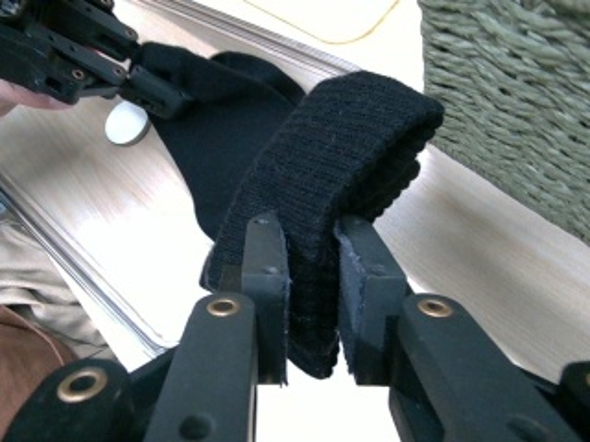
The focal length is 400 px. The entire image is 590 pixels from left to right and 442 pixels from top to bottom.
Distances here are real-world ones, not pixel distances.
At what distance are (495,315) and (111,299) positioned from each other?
0.209m

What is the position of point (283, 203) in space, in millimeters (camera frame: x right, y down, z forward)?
(-3, -4, 97)

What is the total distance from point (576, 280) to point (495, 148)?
0.068 meters

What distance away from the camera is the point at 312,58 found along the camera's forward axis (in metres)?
0.252

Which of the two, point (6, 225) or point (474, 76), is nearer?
point (474, 76)

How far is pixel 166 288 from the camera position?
0.758ft

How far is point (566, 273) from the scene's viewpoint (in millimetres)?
181

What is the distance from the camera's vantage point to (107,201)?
0.862ft

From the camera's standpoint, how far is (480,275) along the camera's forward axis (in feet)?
0.622

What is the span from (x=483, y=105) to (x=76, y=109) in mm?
285

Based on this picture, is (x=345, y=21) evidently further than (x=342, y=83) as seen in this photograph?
Yes

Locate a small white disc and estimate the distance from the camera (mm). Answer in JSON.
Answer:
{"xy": [128, 122], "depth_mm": 272}

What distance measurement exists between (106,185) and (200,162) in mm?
77

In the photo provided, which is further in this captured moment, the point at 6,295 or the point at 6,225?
the point at 6,225

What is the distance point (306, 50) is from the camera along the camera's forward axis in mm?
255

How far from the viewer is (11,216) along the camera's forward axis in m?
0.303

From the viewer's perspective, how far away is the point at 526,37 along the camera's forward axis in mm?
114

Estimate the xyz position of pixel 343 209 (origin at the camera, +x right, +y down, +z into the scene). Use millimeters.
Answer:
(11, -3, 94)
